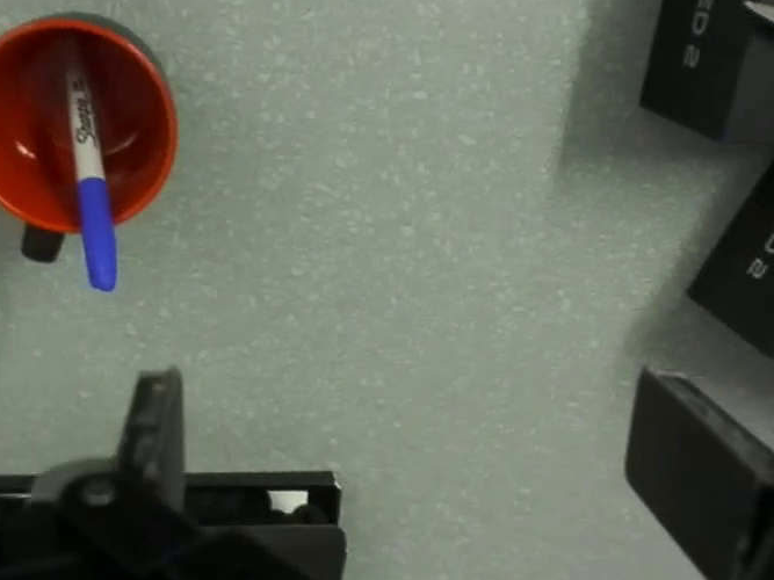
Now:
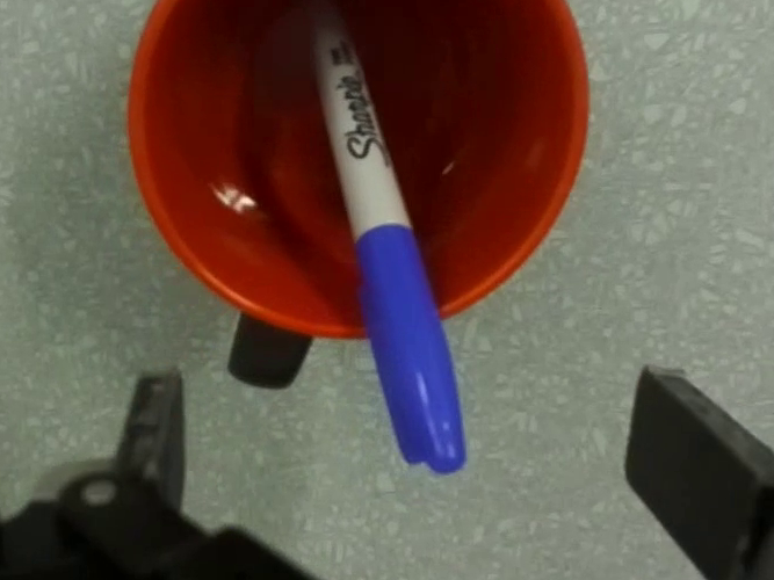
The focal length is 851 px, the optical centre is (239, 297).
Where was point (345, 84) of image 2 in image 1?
[78, 102]
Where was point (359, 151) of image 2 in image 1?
[81, 139]
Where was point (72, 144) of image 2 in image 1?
out of view
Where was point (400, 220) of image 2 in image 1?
[99, 175]
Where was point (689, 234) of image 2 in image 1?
[291, 184]
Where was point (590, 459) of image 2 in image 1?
[248, 314]
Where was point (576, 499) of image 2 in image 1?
[242, 337]
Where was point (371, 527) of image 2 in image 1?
[124, 356]
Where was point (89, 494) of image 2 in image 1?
on the gripper
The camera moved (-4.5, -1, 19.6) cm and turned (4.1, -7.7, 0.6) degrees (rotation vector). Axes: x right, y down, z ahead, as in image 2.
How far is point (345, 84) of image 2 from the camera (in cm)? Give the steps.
Same point in image 1: (78, 102)
Lens distortion: small
With the camera's turn undone = (78, 102) rotated by (-4.1, 7.7, -0.6) degrees = (194, 169)
Shift in x = 194 − 345 = -151 px
Pixels from centre = 194 − 239 = -45 px
Depth = (focal length × move right − pixels from centre × move ahead) ÷ shift = (851 × (-4.5) − (-45) × 19.6) ÷ (-151) = (-3829.5 − (-882)) ÷ (-151) = -2947.5 ÷ (-151) = 19.5 cm
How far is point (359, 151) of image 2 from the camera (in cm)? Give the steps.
Same point in image 1: (81, 139)
Lens distortion: small
With the camera's turn undone = (81, 139) rotated by (-4.1, 7.7, -0.6) degrees = (197, 204)
Shift in x = 197 − 359 = -162 px
Pixels from centre = 197 − 239 = -42 px
Depth = (focal length × move right − pixels from centre × move ahead) ÷ shift = (851 × (-4.5) − (-42) × 19.6) ÷ (-162) = (-3829.5 − (-823.2)) ÷ (-162) = -3006.3 ÷ (-162) = 18.6 cm
